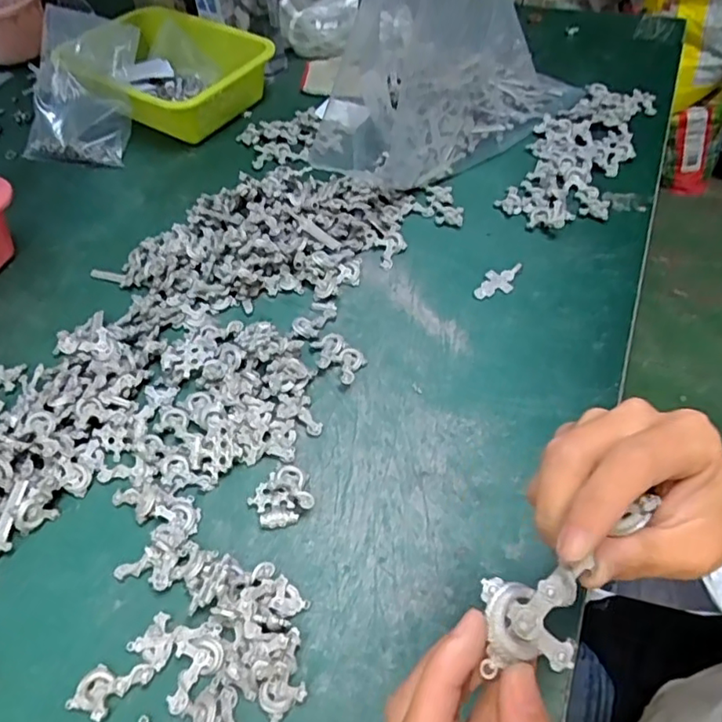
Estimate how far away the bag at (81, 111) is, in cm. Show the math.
Opposite edges: (92, 13), (70, 162)
True size ≈ 19.5 cm
Size in pixels = √((92 − 70)² + (162 − 13)²) = 151 px
Focal length ≈ 580 px
Distance = focal length × true size / size in pixels = 580 × 19.5 / 151 = 74.9 cm
